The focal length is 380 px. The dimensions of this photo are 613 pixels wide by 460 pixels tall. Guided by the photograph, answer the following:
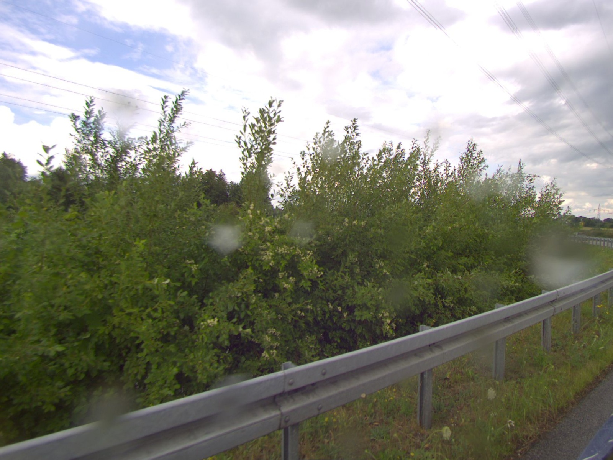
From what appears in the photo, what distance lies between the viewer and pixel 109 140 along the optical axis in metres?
5.97

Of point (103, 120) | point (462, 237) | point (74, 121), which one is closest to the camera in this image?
point (462, 237)

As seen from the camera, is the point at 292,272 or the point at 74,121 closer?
the point at 292,272

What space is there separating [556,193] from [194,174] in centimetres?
826

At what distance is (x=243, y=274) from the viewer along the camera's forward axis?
4428 mm

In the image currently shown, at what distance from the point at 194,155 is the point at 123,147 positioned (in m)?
1.69

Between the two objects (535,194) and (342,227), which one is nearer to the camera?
(342,227)

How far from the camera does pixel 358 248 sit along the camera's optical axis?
5775 millimetres

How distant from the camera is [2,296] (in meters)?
3.47

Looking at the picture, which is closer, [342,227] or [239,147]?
[239,147]

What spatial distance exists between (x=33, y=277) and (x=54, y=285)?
795 millimetres

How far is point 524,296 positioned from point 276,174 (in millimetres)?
6163

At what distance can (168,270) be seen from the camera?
4.14 m

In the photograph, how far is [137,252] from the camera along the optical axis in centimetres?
375

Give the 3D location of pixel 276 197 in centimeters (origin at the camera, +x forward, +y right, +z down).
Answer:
(458, -35, -37)

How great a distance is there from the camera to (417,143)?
8341 mm

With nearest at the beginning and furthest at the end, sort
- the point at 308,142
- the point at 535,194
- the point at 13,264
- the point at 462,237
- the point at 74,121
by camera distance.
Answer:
1. the point at 13,264
2. the point at 462,237
3. the point at 74,121
4. the point at 308,142
5. the point at 535,194

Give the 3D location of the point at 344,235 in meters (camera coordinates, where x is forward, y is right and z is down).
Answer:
(5.07, 0.51, 0.07)

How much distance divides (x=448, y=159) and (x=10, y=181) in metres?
7.75

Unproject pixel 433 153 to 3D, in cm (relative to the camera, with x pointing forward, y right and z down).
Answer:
(795, 268, -155)

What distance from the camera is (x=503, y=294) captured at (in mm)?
8253

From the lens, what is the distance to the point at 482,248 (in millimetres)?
6979

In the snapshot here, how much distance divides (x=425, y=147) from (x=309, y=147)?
2.48 metres
